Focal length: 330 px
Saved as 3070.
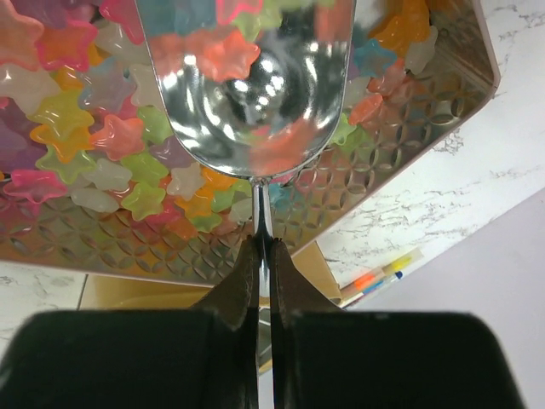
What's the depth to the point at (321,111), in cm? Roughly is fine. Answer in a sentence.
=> Looking through the camera, the point at (321,111) is about 12 cm away.
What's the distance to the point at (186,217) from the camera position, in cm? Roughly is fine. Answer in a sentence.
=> Seen from the camera, the point at (186,217) lies at a depth of 19 cm.
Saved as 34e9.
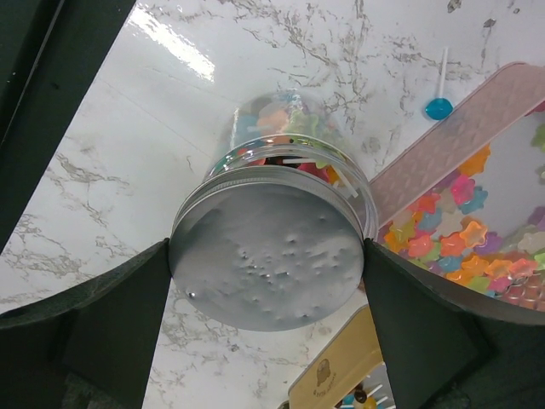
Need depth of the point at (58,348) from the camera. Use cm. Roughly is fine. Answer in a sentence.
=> The estimated depth of the point at (58,348) from the camera is 7 cm.
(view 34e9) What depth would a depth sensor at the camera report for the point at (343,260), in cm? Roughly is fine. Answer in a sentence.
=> The depth of the point at (343,260) is 14 cm.
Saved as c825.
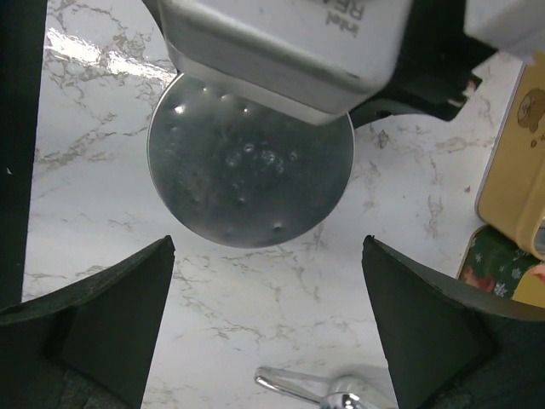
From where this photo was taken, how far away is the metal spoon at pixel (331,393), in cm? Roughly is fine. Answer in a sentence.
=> The camera's distance to the metal spoon at pixel (331,393) comes out to 31 cm.
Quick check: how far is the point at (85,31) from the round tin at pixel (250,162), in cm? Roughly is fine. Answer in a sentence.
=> The estimated distance from the round tin at pixel (250,162) to the point at (85,31) is 15 cm.
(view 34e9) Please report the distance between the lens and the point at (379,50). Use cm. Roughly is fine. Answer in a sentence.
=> Judging by eye, the point at (379,50) is 20 cm from the camera.
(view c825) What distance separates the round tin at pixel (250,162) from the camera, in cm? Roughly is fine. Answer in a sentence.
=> The camera sees the round tin at pixel (250,162) at a depth of 13 cm.
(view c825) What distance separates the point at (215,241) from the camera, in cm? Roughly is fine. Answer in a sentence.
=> Along the camera's viewing axis, the point at (215,241) is 15 cm out.
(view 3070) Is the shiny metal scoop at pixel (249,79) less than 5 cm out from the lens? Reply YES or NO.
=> NO
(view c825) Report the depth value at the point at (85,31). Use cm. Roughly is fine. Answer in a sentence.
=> The distance between the lens and the point at (85,31) is 20 cm.
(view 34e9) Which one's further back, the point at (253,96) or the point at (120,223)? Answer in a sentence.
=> Of the point at (253,96) and the point at (120,223), the one sitting further away is the point at (120,223).
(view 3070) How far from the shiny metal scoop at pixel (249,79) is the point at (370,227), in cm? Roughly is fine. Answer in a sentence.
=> A string stretched from the point at (370,227) to the shiny metal scoop at pixel (249,79) would measure 24 cm.
